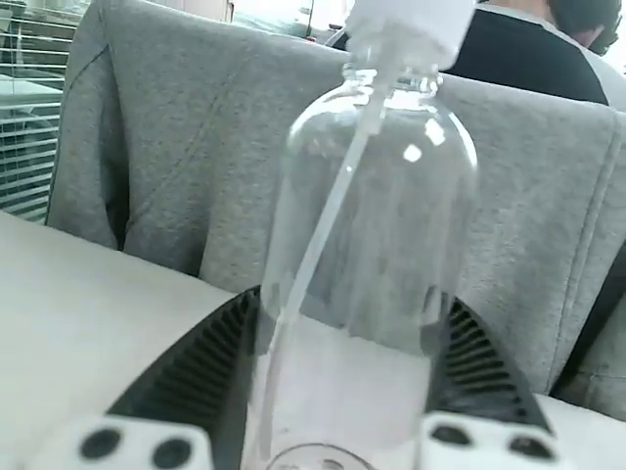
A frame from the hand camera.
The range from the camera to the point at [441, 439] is 7.3 centimeters.
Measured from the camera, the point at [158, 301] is 32.8 centimeters away.
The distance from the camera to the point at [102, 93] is 34.6 centimeters.
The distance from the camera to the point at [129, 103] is 33.3 centimeters.
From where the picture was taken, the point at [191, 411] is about 8.6 centimeters away.
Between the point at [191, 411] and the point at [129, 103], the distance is 30.5 centimeters.
